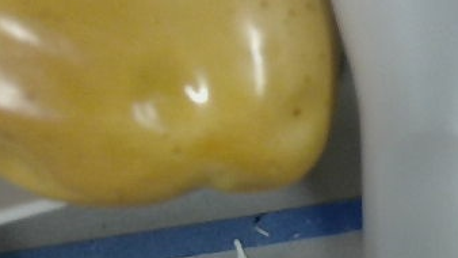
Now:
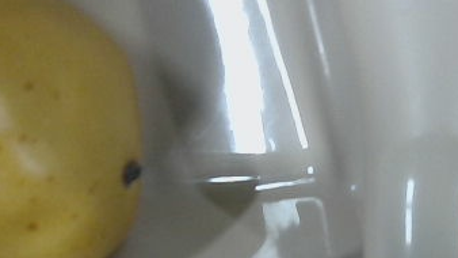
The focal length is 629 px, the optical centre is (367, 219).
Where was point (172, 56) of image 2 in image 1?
out of view
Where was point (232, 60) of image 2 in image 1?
out of view
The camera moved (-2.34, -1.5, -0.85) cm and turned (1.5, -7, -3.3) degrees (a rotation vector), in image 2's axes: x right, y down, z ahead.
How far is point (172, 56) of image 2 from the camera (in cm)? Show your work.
Same point in image 1: out of view, so can't triangulate
Depth by eye: about 14.7 cm
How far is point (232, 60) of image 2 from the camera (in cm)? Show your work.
Same point in image 1: out of view, so can't triangulate
Depth by eye: about 14.7 cm
